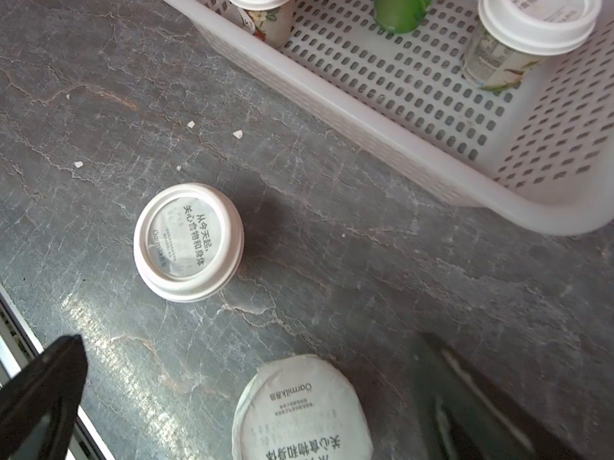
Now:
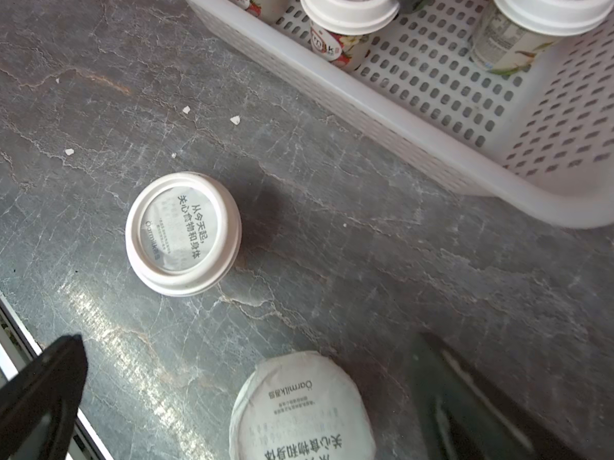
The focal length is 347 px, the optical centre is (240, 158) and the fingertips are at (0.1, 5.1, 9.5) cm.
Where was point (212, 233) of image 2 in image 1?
[215, 242]
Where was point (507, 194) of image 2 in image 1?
[495, 205]
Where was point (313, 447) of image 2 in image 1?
[313, 448]
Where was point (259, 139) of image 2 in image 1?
[261, 152]
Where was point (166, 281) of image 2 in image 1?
[172, 287]
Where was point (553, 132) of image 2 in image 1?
[540, 146]
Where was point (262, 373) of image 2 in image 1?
[263, 375]
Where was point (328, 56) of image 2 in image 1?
[326, 74]
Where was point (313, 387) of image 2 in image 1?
[313, 389]
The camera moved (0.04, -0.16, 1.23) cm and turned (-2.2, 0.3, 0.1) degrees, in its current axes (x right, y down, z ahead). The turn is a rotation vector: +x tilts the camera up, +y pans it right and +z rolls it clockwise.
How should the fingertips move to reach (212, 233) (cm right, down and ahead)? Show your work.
Same point in image 1: (215, 242)
Lens distortion: small
With the camera's turn undone = (215, 242) rotated by (2.2, -0.3, -0.1) degrees = (214, 228)
Shift in y = 228 - 233 = -5 px, too small to triangulate
Estimated depth ≈ 21.6 cm
Right of the camera ≈ -1.8 cm
Down from the camera ≈ 4.4 cm
From the fingertips = (right, down, depth) - fingertips = (-1.8, 4.4, 21.6) - (0.1, 5.1, 9.5) = (-1.9, -0.7, 12.1) cm
Would closing now pinch that exact spot? no
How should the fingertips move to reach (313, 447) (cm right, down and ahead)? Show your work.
Same point in image 1: (313, 448)
Lens distortion: small
With the camera's turn undone = (313, 448) rotated by (2.2, -0.3, -0.1) degrees = (309, 426)
Shift in y = 426 - 447 = -21 px
Pixels from centre = 426 - 158 = 268 px
Depth = (focal length * move down - pixels from centre * move ahead) / shift = (347 * (-0.16) - 268 * 1.23) / (-21) = (-55.52 - 329.64) / (-21) = -385.16 / (-21) = 18.3 cm
Right of the camera ≈ 3.9 cm
Down from the camera ≈ 14.2 cm
From the fingertips = (right, down, depth) - fingertips = (3.9, 14.2, 18.3) - (0.1, 5.1, 9.5) = (3.8, 9.1, 8.8) cm
Would closing now pinch that exact spot? no
